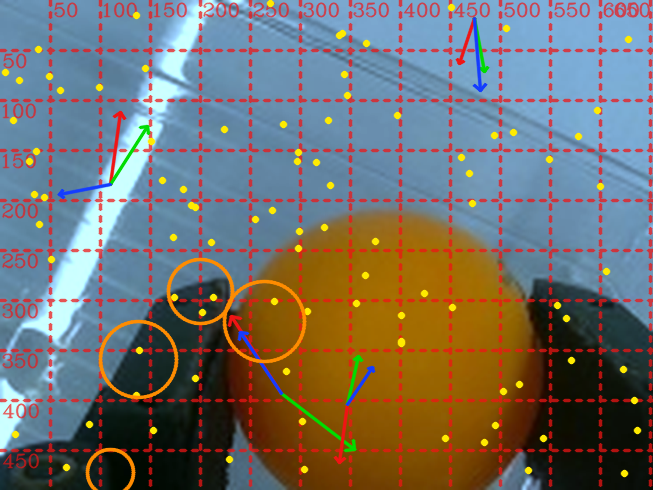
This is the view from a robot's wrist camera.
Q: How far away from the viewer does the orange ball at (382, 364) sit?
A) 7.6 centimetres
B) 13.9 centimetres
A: A
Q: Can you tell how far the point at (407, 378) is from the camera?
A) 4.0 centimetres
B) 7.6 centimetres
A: B
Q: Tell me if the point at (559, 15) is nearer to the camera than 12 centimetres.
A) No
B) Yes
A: A
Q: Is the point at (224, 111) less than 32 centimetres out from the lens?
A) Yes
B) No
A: A
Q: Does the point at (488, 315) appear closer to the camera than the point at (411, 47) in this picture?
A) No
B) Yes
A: B
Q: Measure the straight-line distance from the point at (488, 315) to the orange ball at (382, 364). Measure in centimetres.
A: 1.3 centimetres
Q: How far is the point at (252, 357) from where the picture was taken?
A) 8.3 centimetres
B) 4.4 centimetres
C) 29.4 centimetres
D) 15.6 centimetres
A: A
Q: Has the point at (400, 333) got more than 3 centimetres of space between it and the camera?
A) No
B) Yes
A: B
